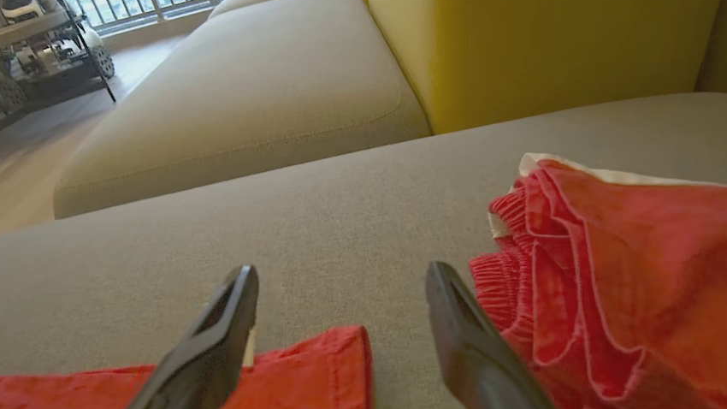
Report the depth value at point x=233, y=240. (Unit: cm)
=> 29.7 cm
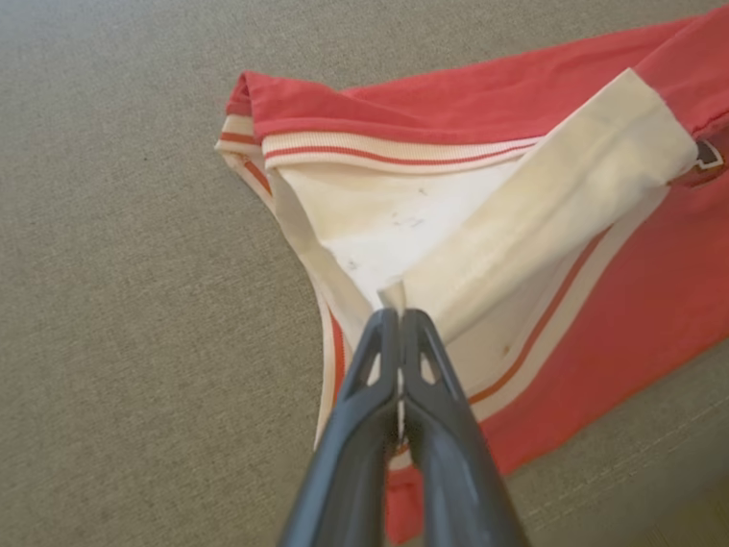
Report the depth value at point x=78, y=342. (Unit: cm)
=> 19.4 cm
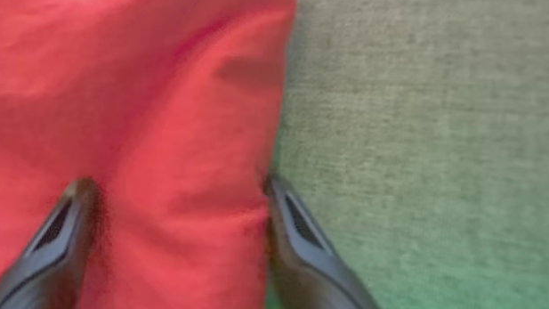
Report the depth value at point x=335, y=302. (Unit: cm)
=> 7.6 cm
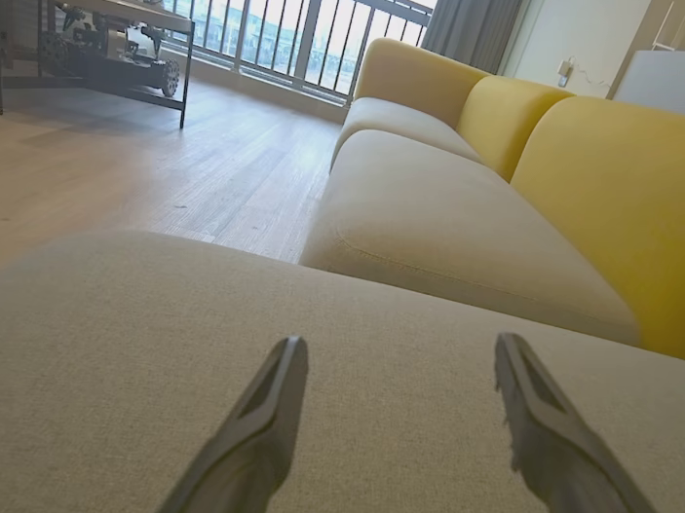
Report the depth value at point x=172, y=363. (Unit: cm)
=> 31.5 cm
